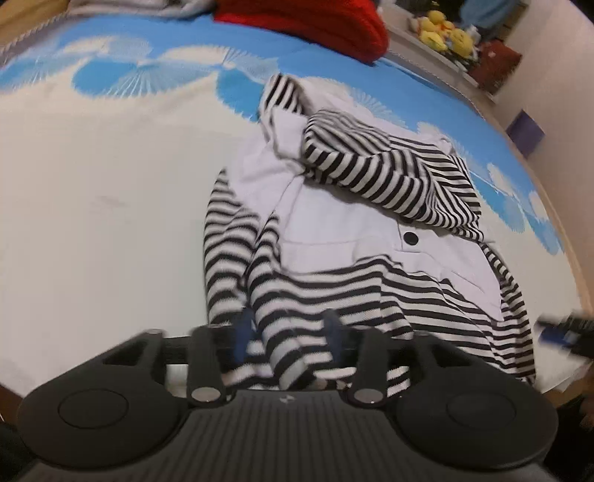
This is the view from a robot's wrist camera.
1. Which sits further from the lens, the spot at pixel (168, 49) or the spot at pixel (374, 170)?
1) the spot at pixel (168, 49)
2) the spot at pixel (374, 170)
1) the spot at pixel (168, 49)
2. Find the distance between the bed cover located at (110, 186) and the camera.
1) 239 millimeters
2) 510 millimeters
1) 239 millimeters
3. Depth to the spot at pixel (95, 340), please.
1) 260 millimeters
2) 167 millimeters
2) 167 millimeters
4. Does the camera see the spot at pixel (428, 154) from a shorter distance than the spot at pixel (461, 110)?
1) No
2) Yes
2) Yes
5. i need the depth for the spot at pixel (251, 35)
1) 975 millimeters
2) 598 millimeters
2) 598 millimeters
